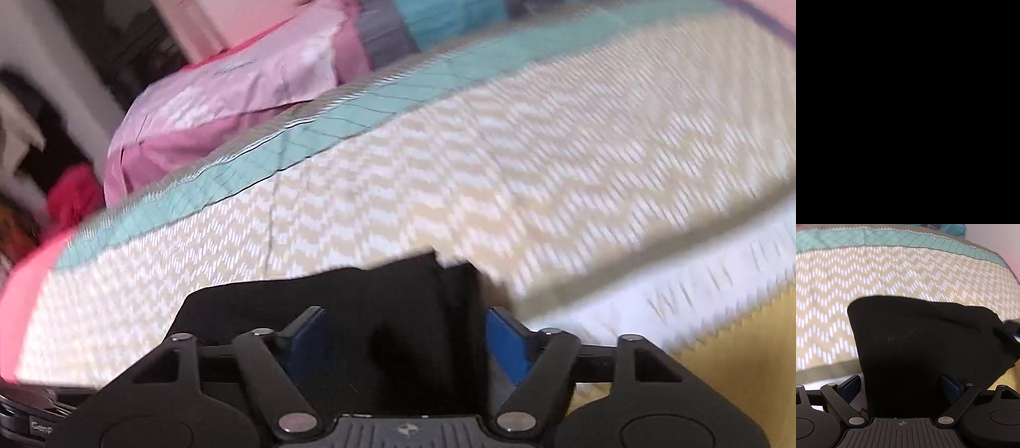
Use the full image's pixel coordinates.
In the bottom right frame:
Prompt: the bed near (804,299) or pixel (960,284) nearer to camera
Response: the bed near (804,299)

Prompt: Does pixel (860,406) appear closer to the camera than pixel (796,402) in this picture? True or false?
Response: false

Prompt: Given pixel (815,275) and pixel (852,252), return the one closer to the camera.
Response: pixel (815,275)

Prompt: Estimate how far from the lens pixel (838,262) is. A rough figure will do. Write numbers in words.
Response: two hundred forty-four millimetres

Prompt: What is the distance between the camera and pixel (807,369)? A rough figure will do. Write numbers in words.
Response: one hundred fifty-three millimetres

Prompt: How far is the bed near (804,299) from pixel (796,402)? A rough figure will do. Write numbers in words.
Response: one hundred seventy-nine millimetres

